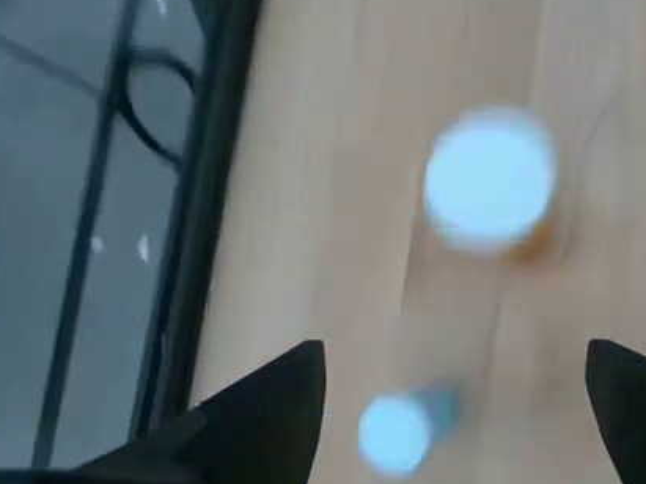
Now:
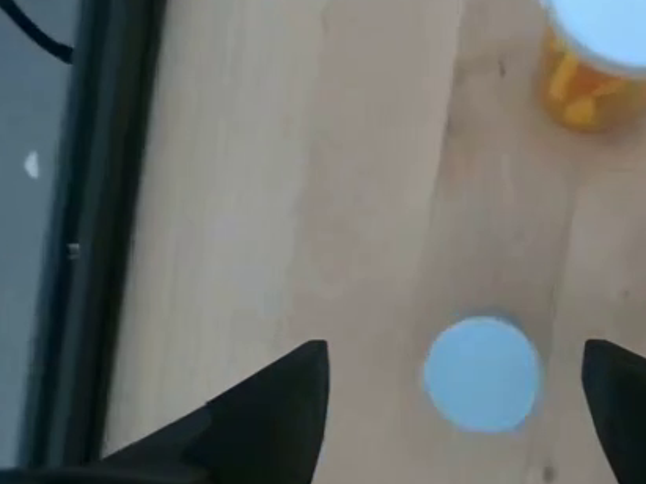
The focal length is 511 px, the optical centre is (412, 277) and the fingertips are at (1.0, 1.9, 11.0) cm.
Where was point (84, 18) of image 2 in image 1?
[189, 134]
